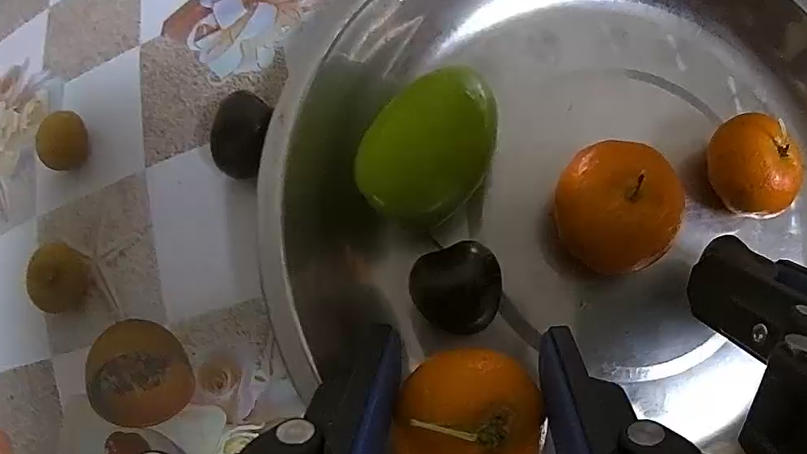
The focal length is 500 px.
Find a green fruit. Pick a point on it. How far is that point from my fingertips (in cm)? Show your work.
Where the fingertips would meet: pixel (463, 336), depth ≈ 13.1 cm
Green fruit: pixel (425, 150), depth ≈ 13.8 cm
Forward = object depth − fingertip depth = 13.8 − 13.1 = 0.7 cm
Right of the fingertips ≈ -1.0 cm
Down from the fingertips ≈ -5.0 cm
Total distance = √(forward² + right² + down²) = √(0.7² + (-1.0)² + (-5.0)²) = 5.1 cm
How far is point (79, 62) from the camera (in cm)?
17.6
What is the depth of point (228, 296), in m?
0.155
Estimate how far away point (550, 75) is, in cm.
17.8
